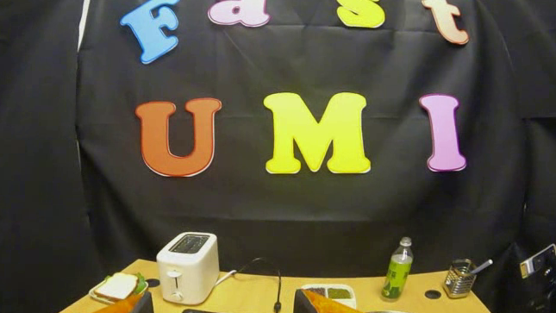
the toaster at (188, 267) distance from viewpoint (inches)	22.3
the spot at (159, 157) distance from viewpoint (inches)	34.6
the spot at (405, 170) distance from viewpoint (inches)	33.7
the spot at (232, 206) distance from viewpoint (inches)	34.3
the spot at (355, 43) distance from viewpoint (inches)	34.1
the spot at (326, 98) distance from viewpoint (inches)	34.6
